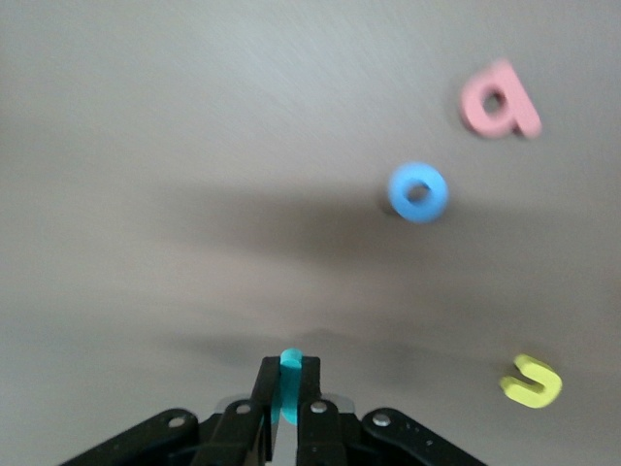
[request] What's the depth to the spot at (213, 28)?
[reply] 6.3 inches
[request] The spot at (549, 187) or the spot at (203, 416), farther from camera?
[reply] The spot at (203, 416)
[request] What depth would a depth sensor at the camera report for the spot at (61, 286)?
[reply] 7.8 inches
